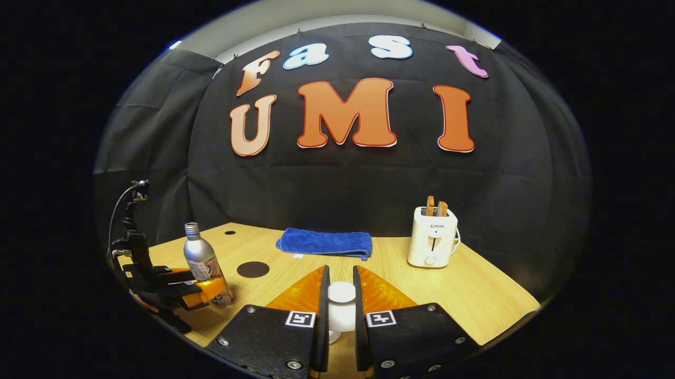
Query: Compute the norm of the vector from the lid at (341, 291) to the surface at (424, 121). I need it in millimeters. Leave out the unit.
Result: 619
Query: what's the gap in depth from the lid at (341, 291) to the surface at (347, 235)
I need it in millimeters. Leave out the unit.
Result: 513
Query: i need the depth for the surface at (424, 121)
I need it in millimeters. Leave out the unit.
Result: 496
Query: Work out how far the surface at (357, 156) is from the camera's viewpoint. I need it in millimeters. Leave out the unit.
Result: 590
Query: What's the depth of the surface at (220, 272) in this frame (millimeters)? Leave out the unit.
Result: 220
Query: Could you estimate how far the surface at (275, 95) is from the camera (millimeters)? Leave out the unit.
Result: 616
